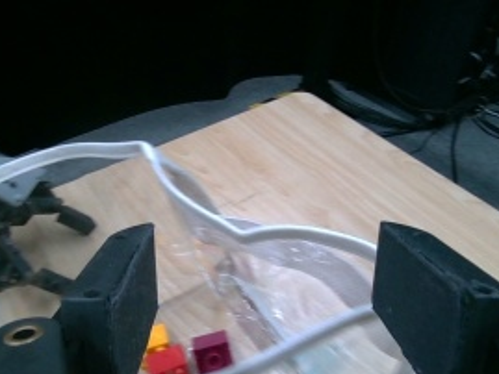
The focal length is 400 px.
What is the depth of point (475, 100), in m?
1.654
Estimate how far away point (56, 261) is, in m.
0.435
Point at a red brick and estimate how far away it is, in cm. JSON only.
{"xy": [167, 363], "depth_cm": 32.4}
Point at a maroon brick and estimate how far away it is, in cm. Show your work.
Position in the image: (216, 354)
Endpoints: (193, 357), (229, 347)
Apparent span = sqrt((229 - 193)^2 + (357 - 347)^2) = 37 px
True span: about 3.1 cm
Distance from the camera = focal length * true span / apparent span = 400 * 3.1 / 37 = 33.5 cm
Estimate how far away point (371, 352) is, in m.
0.361
